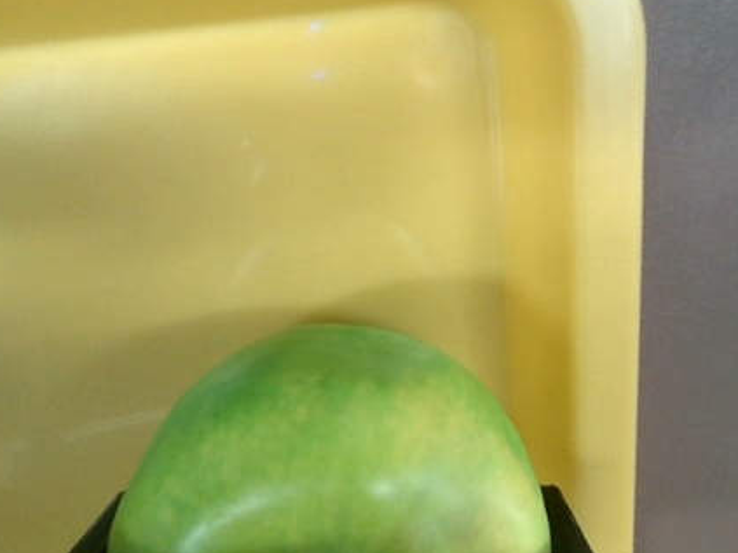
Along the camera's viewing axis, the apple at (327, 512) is 10 cm out.
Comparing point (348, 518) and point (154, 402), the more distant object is point (154, 402).
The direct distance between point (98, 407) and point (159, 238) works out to 5 cm.
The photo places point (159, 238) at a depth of 15 cm.
